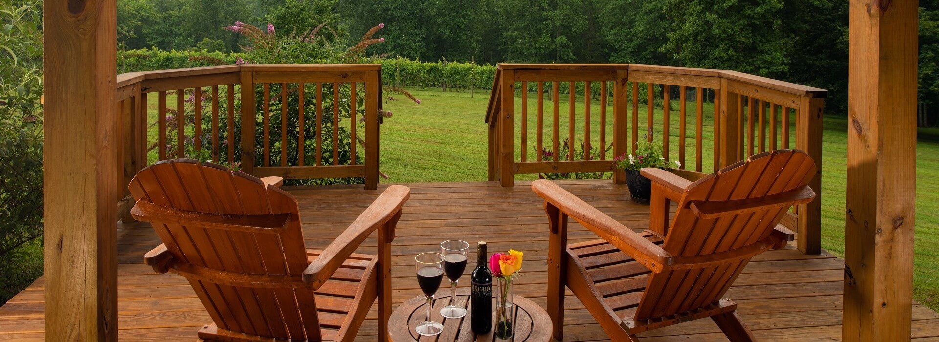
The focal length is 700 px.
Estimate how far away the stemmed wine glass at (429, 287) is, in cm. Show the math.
Edges: (429, 252), (429, 336)
True size ≈ 24.1 cm
Size in pixels = 336 - 252 = 84 px
Distance from the camera = focal length * true size / size in pixels = 700 * 24.1 / 84 = 200.8 cm
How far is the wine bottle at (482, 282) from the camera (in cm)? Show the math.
Edges: (482, 241), (481, 334)
True size ≈ 26.5 cm
Size in pixels = sqrt((482 - 481)^2 + (334 - 241)^2) = 93 px
Distance from the camera = focal length * true size / size in pixels = 700 * 26.5 / 93 = 199.5 cm
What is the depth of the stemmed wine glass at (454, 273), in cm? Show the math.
Edges: (454, 239), (454, 318)
True size ≈ 23.4 cm
Size in pixels = 318 - 239 = 79 px
Distance from the camera = focal length * true size / size in pixels = 700 * 23.4 / 79 = 207.3 cm
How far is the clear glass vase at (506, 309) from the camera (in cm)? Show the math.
Edges: (507, 277), (504, 341)
True size ≈ 18.4 cm
Size in pixels = sqrt((507 - 504)^2 + (341 - 277)^2) = 64 px
Distance from the camera = focal length * true size / size in pixels = 700 * 18.4 / 64 = 201.2 cm
